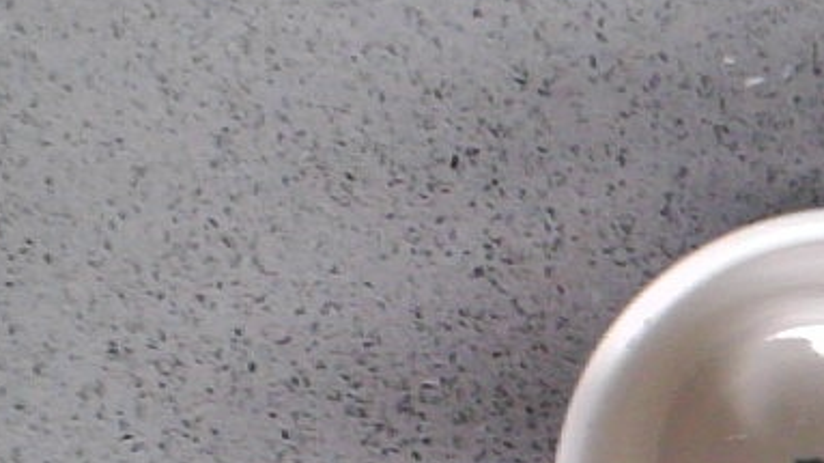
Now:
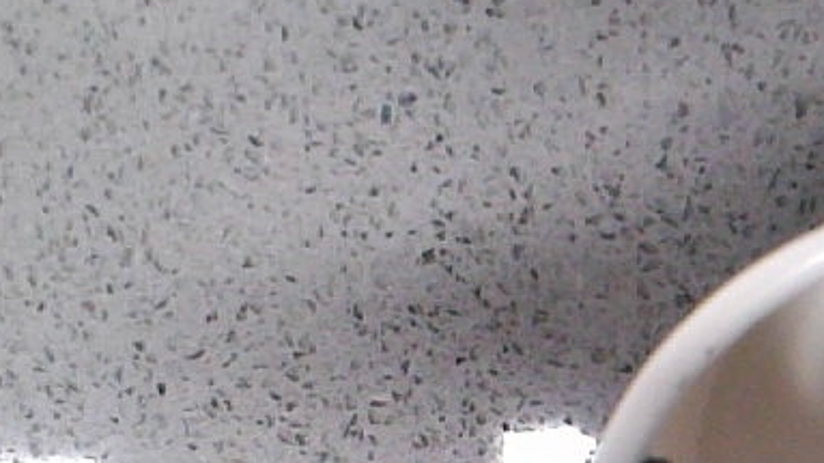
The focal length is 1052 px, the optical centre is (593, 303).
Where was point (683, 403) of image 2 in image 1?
[672, 385]
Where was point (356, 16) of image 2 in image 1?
[437, 88]
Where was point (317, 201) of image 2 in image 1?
[393, 225]
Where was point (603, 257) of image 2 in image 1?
[616, 279]
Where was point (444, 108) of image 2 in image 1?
[499, 161]
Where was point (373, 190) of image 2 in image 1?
[438, 219]
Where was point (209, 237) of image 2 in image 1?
[303, 249]
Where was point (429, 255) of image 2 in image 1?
[478, 271]
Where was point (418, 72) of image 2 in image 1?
[482, 132]
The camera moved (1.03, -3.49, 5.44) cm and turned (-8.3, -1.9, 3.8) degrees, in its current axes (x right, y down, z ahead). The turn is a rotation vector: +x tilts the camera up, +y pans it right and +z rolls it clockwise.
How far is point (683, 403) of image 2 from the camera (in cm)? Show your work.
Match in image 1: (672, 385)
Lens distortion: small
With the camera's turn undone = (672, 385) rotated by (8.3, 1.9, -3.8) degrees = (707, 226)
Parallax in y = 226 - 403 = -177 px
Pixels from centre = 226 - 303 = -77 px
Depth = (focal length · move down - pixels from centre · move ahead) / parallax = (1052 · (-3.49) - (-77) · 5.44) / (-177) = (-3671.48 - (-418.88)) / (-177) = -3252.6 / (-177) = 18.4 cm
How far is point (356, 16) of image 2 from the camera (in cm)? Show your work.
Match in image 1: (437, 88)
Lens distortion: small
With the camera's turn undone = (437, 88) rotated by (8.3, 1.9, -3.8) degrees = (447, -65)
Parallax in x = 447 - 356 = 91 px
Pixels from centre = 447 - 593 = -146 px
Depth = (focal length · move right - pixels from centre · move ahead) / parallax = (1052 · 1.03 - (-146) · 5.44) / 91 = (1083.56 - (-794.24)) / 91 = 1877.8 / 91 = 20.6 cm
